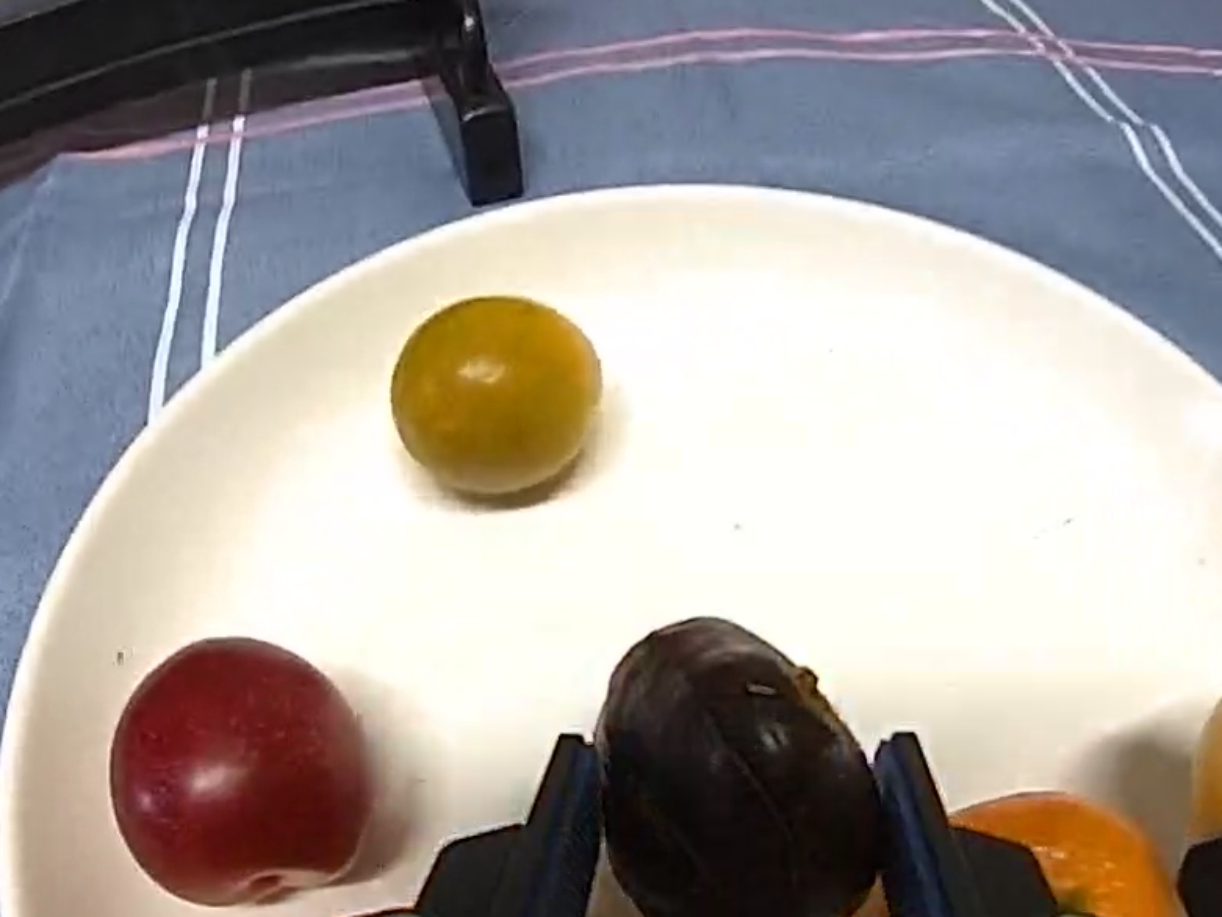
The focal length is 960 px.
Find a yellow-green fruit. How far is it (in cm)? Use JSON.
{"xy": [495, 398], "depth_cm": 16.9}
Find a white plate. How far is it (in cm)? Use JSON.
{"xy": [1047, 492], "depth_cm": 20.4}
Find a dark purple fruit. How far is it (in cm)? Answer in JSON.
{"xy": [742, 812], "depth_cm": 10.0}
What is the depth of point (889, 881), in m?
0.108
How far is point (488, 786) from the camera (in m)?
0.157
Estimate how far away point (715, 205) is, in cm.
21.6
